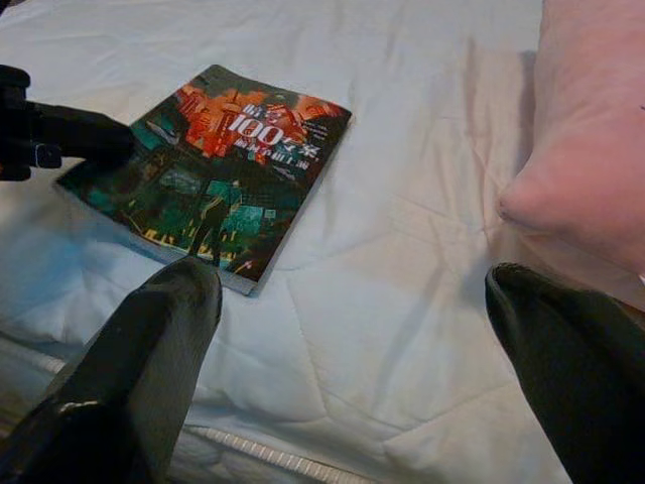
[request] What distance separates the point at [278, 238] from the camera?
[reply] ~28.3 cm
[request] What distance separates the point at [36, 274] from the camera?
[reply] ~27.6 cm
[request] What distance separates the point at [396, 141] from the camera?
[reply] ~36.3 cm
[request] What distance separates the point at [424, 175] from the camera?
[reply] ~33.7 cm
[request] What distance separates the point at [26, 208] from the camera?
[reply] ~29.1 cm
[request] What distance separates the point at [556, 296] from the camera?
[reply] ~7.6 cm
